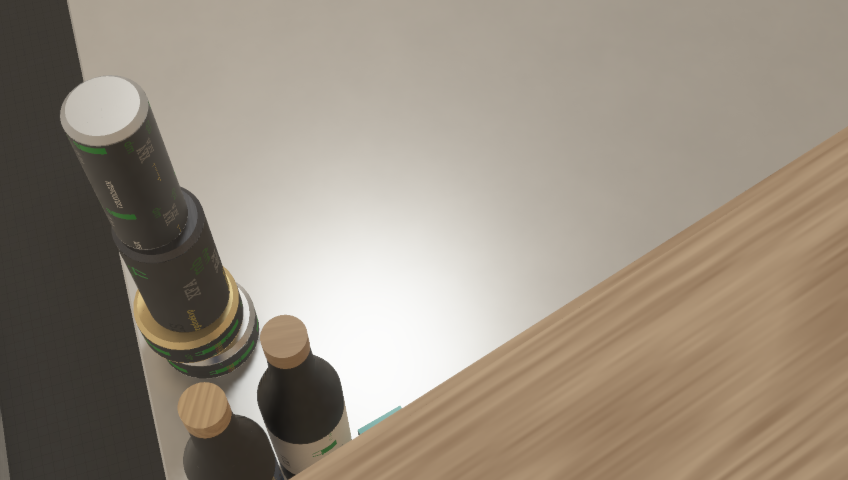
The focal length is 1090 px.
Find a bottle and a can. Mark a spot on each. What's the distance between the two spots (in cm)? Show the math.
Bottle: pixel (223, 439), depth ≈ 68.4 cm
Can: pixel (125, 160), depth ≈ 66.9 cm
Offset across the image ≈ 18.3 cm
Depth offset = 68.4 - 66.9 = 1.5 cm
Total distance = √(offset across the image² + depth offset²) = √(18.3² + 1.5²) = 18.4 cm
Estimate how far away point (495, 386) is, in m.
0.405
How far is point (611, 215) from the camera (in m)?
1.001
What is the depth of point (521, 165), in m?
1.029
